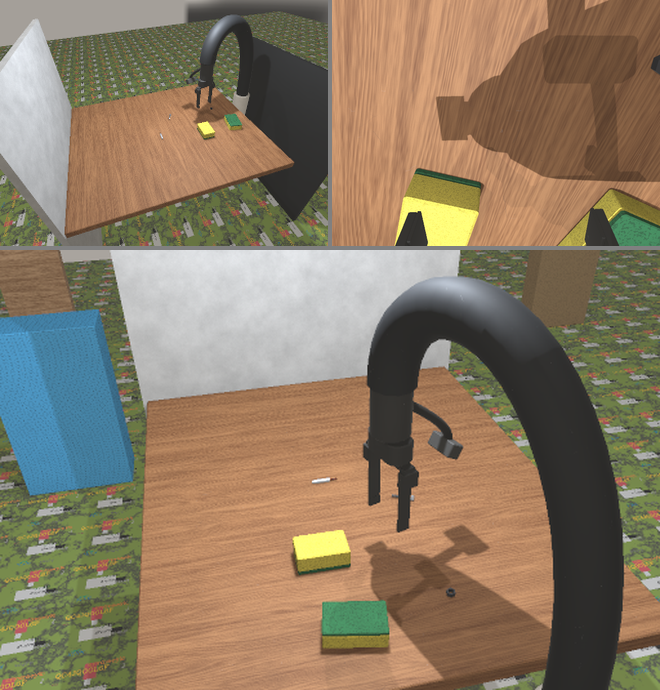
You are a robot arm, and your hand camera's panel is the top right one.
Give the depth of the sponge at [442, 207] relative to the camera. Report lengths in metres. 0.195
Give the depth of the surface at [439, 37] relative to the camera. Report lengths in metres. 0.174
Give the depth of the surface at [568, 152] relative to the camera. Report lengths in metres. 0.214
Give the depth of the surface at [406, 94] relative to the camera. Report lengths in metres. 0.192
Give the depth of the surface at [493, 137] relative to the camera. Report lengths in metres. 0.208
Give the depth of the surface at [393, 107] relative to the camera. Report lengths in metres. 0.197
